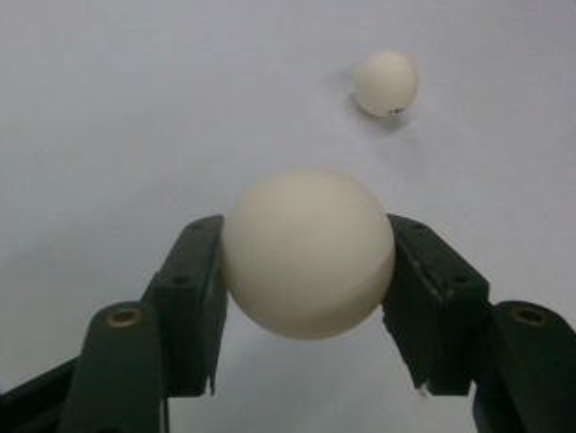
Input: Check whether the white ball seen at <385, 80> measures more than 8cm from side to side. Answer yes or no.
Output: No
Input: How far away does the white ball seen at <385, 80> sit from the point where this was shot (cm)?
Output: 23.9cm
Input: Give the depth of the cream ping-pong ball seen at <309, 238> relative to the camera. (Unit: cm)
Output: 6.6cm
